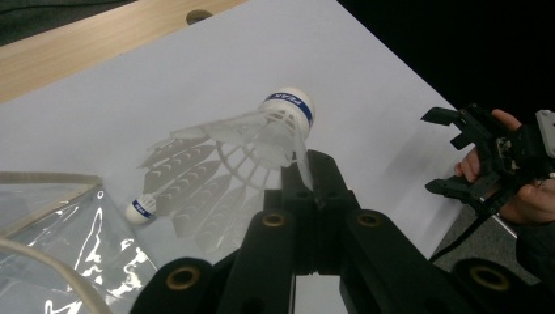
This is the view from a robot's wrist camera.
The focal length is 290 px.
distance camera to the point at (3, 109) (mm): 335
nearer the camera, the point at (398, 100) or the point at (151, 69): point at (151, 69)
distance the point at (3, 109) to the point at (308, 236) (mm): 428
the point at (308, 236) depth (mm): 81
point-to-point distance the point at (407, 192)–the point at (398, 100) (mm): 168
